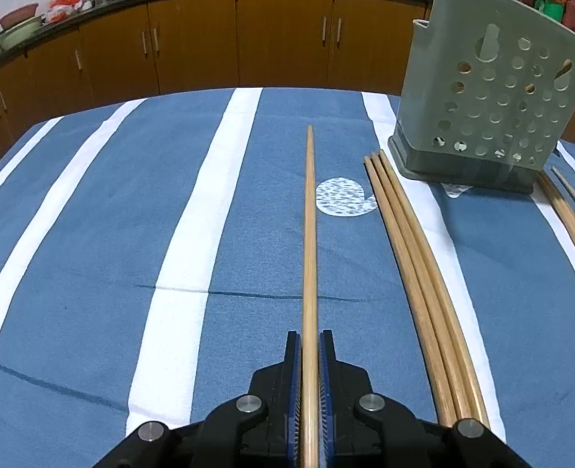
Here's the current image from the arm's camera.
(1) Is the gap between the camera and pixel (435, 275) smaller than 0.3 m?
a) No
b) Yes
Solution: b) Yes
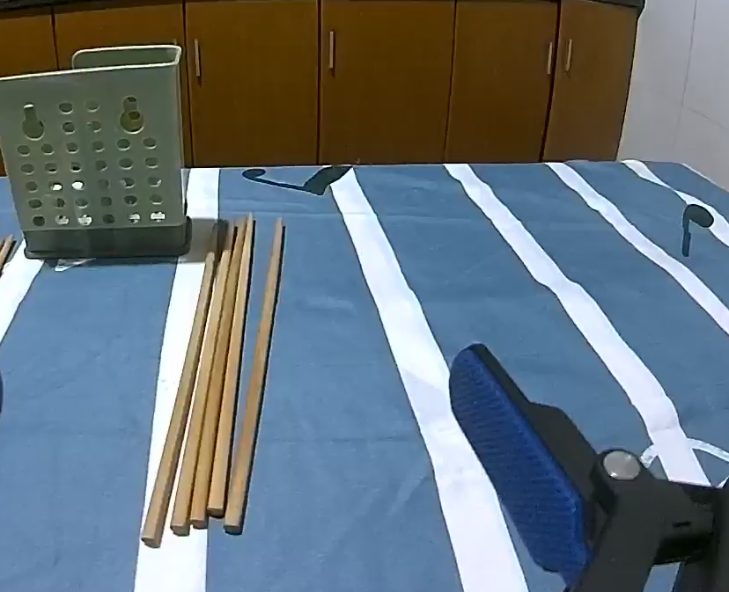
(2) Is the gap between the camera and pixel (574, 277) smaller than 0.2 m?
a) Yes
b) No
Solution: b) No
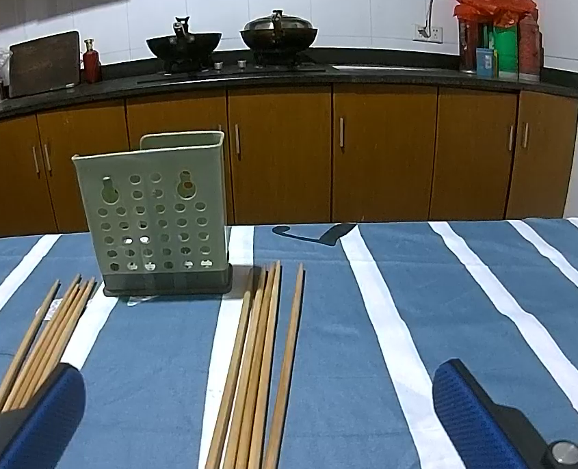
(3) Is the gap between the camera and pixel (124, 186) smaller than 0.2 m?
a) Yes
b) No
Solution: b) No
